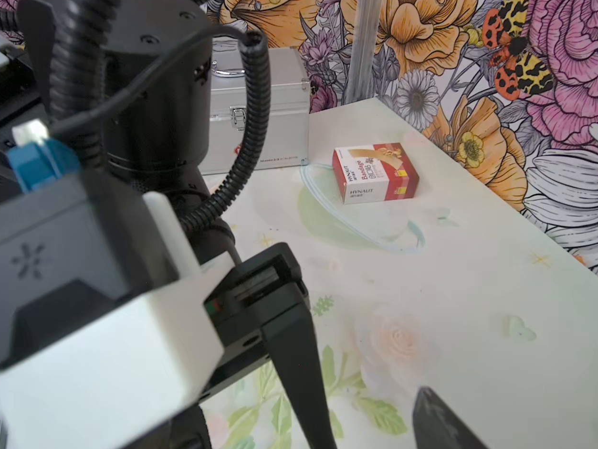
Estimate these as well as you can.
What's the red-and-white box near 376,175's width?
14.0 centimeters
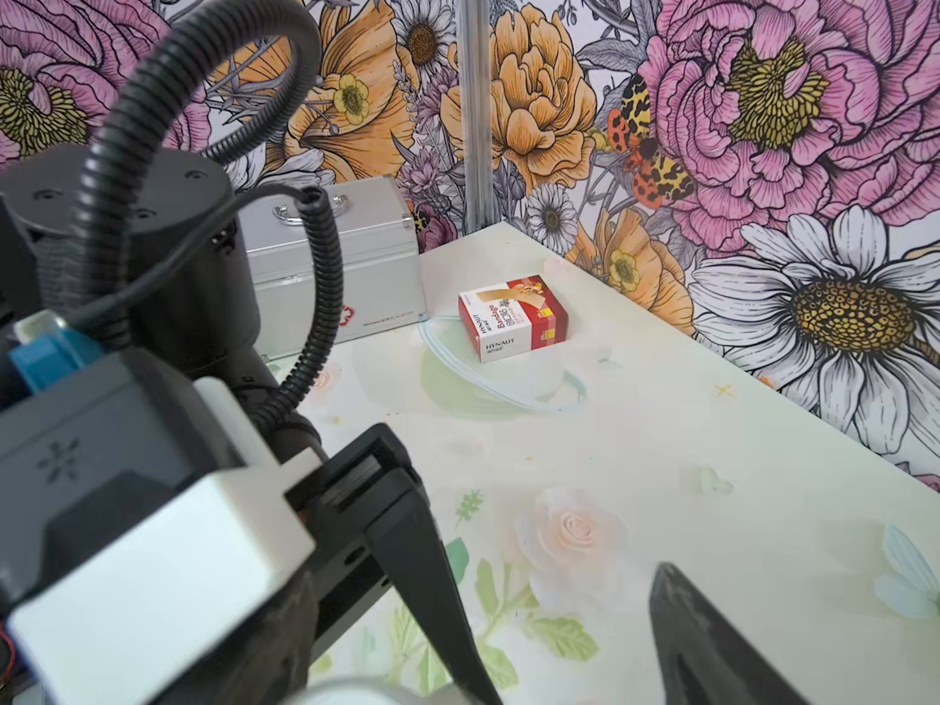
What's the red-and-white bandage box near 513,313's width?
13.7 centimeters
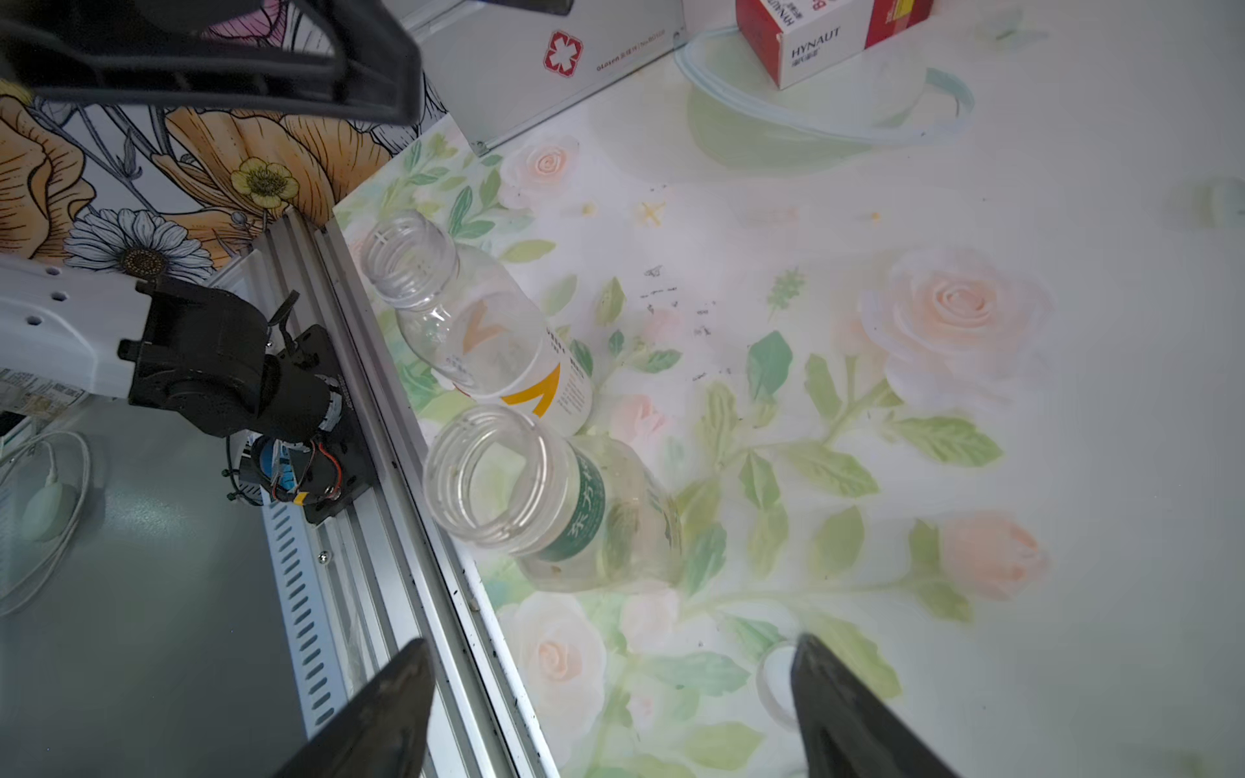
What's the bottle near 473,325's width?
6.0 centimeters
